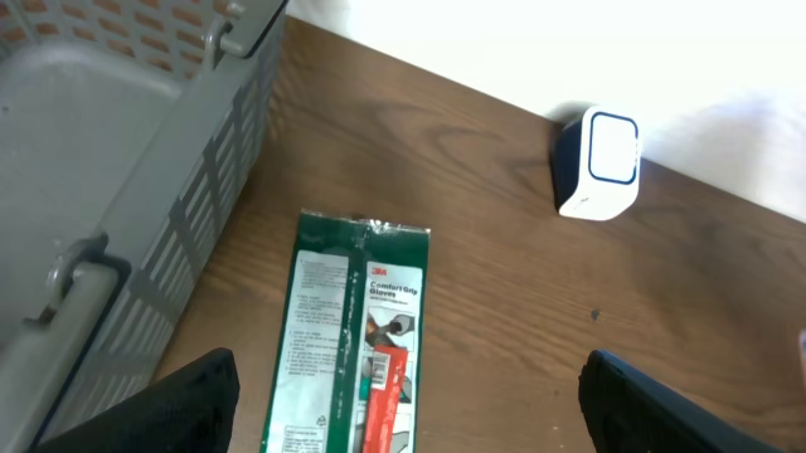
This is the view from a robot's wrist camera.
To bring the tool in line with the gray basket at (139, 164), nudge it left.
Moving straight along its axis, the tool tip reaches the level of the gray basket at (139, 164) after 13 centimetres.
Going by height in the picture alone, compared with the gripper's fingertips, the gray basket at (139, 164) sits higher.
